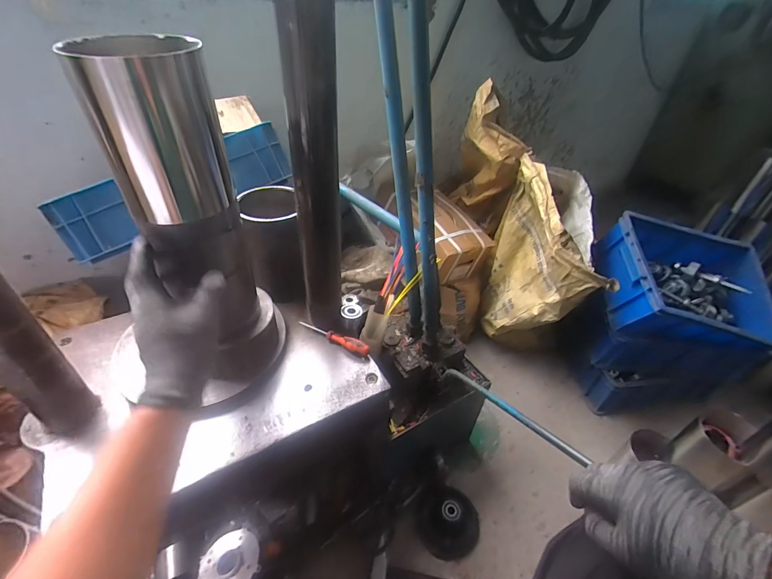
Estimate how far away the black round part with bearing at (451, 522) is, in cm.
84.6
